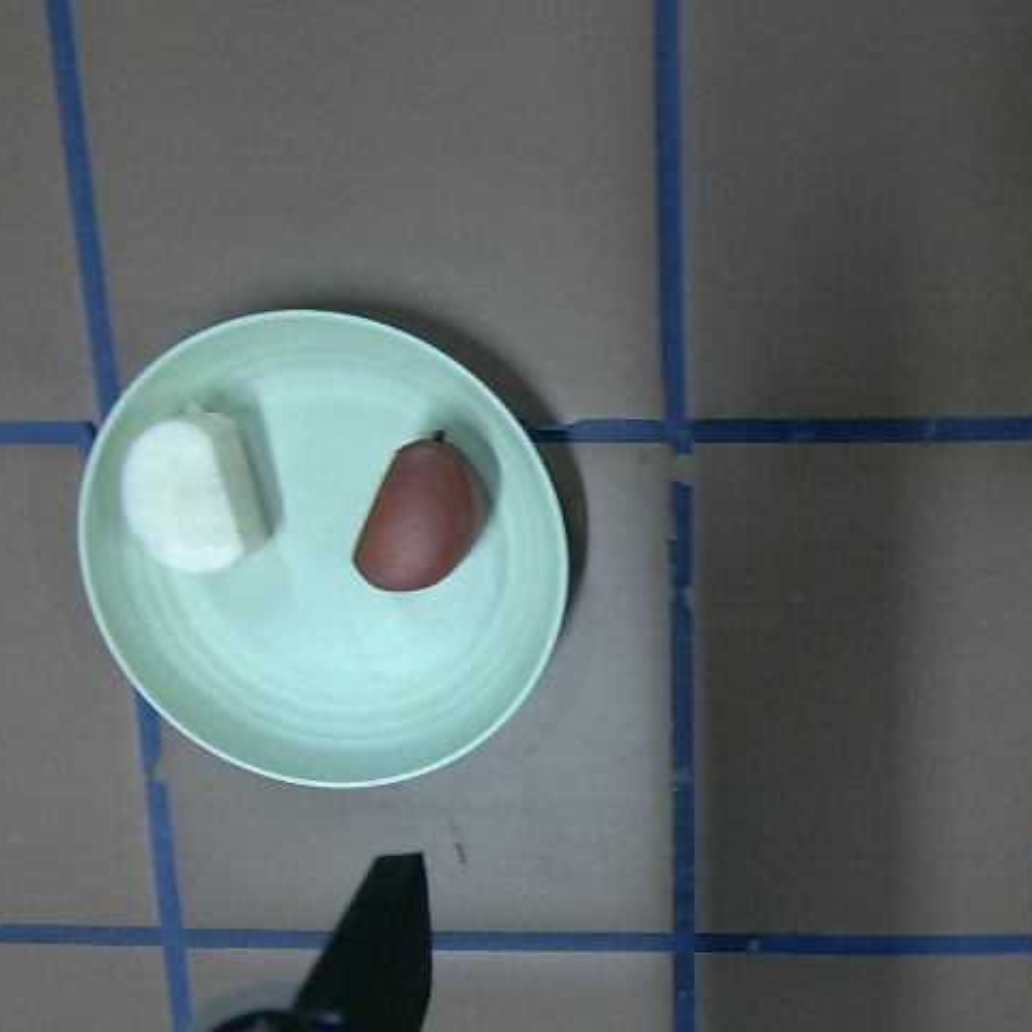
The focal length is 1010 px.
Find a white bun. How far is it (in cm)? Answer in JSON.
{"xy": [196, 491], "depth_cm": 40.4}
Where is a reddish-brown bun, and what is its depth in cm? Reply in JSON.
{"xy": [420, 519], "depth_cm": 39.5}
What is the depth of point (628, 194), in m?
0.408
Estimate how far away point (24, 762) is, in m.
0.474
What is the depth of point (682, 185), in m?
0.407
